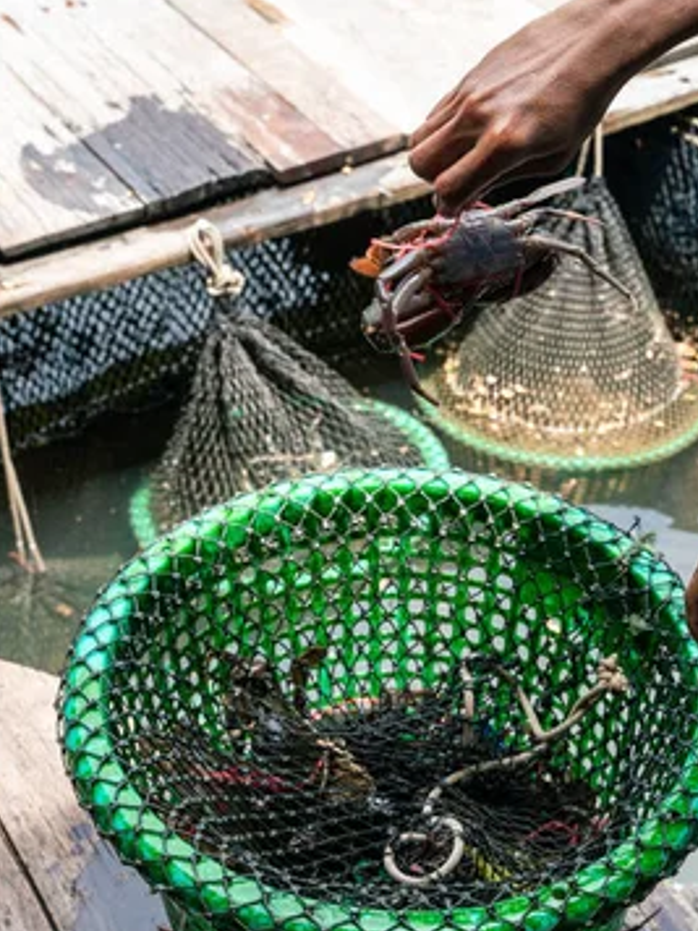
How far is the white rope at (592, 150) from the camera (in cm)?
427.0
